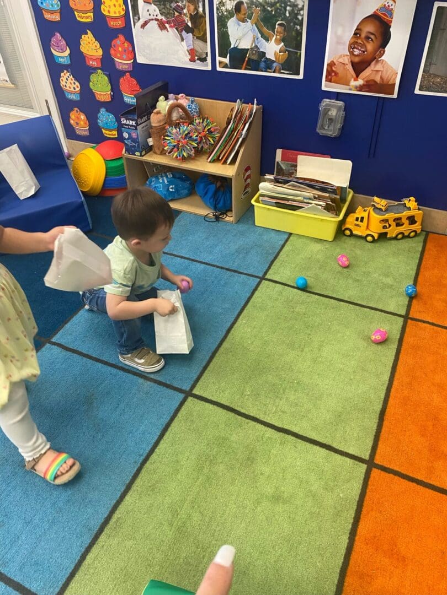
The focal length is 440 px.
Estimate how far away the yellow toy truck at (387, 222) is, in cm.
216.4
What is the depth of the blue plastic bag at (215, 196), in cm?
242.6
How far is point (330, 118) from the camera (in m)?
2.113
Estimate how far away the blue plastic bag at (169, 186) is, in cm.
253.1
